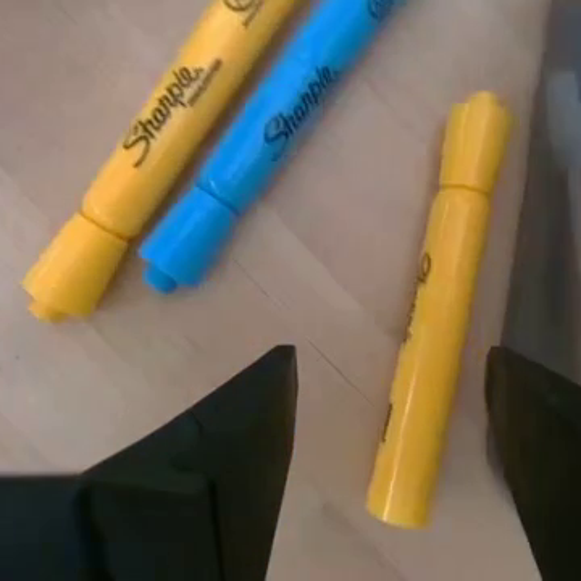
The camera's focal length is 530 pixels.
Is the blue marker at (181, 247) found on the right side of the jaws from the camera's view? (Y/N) N
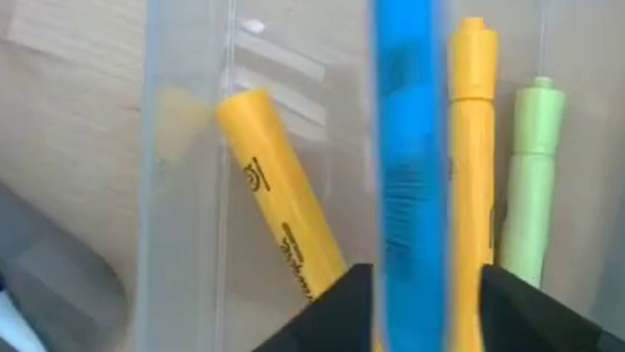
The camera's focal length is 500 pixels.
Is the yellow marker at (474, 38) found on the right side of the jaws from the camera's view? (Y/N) Y
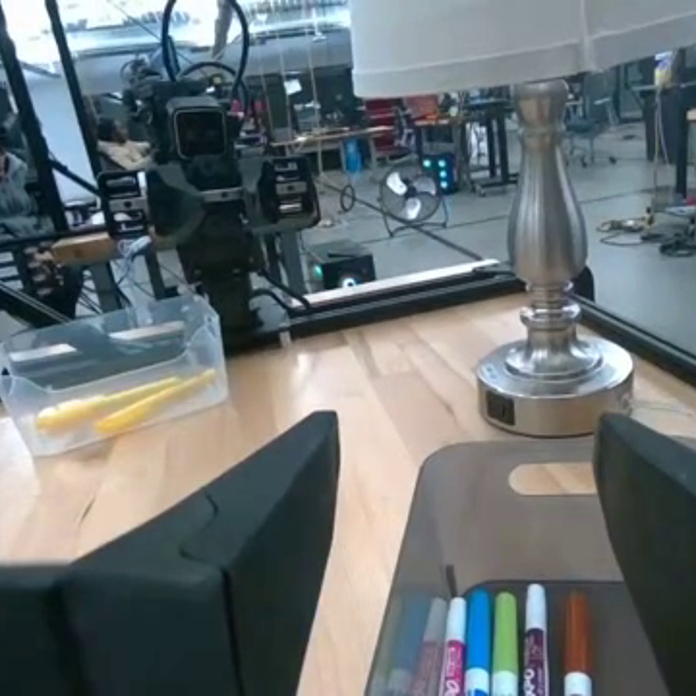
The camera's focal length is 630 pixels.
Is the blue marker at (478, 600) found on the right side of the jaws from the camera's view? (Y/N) Y
